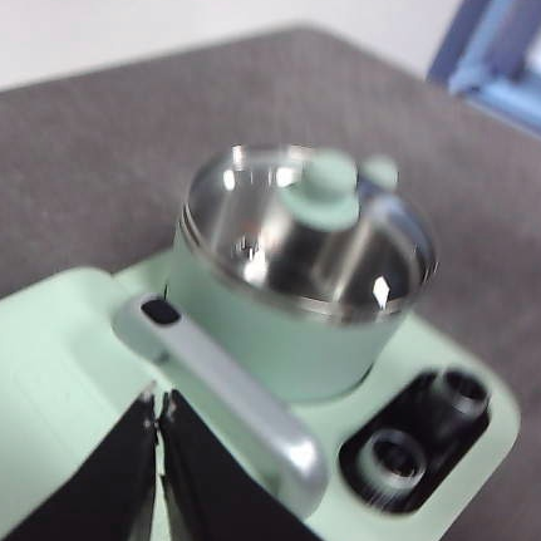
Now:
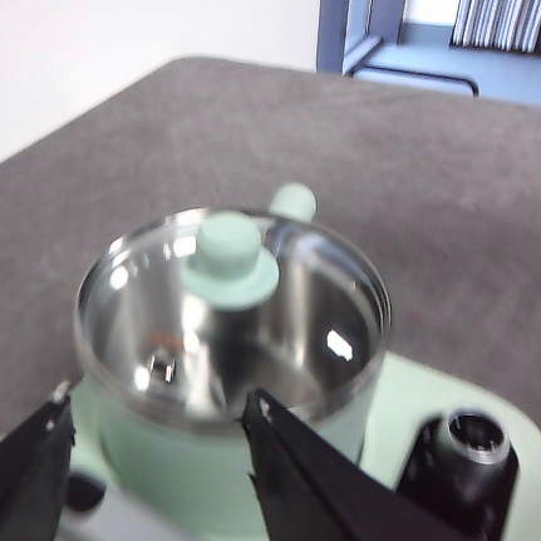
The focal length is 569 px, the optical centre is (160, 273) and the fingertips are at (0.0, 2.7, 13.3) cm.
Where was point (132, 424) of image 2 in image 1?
[210, 281]
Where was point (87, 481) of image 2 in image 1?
[168, 305]
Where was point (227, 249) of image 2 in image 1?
[329, 178]
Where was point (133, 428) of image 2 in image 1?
[209, 285]
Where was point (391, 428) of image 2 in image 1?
[395, 366]
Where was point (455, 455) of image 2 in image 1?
[441, 399]
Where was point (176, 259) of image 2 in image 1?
[275, 182]
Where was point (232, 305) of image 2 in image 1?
[313, 223]
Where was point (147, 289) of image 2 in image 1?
[243, 196]
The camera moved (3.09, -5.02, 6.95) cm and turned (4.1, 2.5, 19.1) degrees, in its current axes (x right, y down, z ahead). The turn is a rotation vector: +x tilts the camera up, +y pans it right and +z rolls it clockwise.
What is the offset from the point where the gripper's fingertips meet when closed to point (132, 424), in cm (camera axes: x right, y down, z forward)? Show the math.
Match in image 1: (210, 281)
Lens distortion: small
With the camera's turn undone = (210, 281) rotated by (-4.1, -2.5, -19.1) degrees = (192, 308)
Disparity in y = 308 - 424 = -116 px
Pixels from centre = 308 - 273 = 35 px
Depth = (focal length * move down - pixels from centre * move ahead) / disparity = (569 * (-5.02) - 35 * 6.95) / (-116) = (-2856.38 - 243.25) / (-116) = -3099.63 / (-116) = 26.7 cm
Right of the camera = (x - centre x) * depth / focal length = (132 - 160) * 26.7 / 569 = -1.3 cm
Down from the camera = (y - centre y) * depth / focal length = (424 - 273) * 26.7 / 569 = 7.1 cm
From the fingertips = (right, down, depth) - fingertips = (-1.3, 7.1, 26.7) - (0.0, 2.7, 13.3) = (-1.3, 4.4, 13.4) cm
Between the fingers? no
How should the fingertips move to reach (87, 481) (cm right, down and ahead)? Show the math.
Match in image 1: (168, 305)
Lens distortion: small
With the camera's turn undone = (168, 305) rotated by (-4.1, -2.5, -19.1) degrees = (160, 345)
Disparity in y = 345 - 481 = -136 px
Pixels from centre = 345 - 273 = 72 px
Depth = (focal length * move down - pixels from centre * move ahead) / disparity = (569 * (-5.02) - 72 * 6.95) / (-136) = (-2856.38 - 500.4) / (-136) = -3356.78 / (-136) = 24.7 cm
Right of the camera = (x - centre x) * depth / focal length = (87 - 160) * 24.7 / 569 = -3.2 cm
Down from the camera = (y - centre y) * depth / focal length = (481 - 273) * 24.7 / 569 = 9.0 cm
From the fingertips = (right, down, depth) - fingertips = (-3.2, 9.0, 24.7) - (0.0, 2.7, 13.3) = (-3.2, 6.3, 11.4) cm
Between the fingers? no
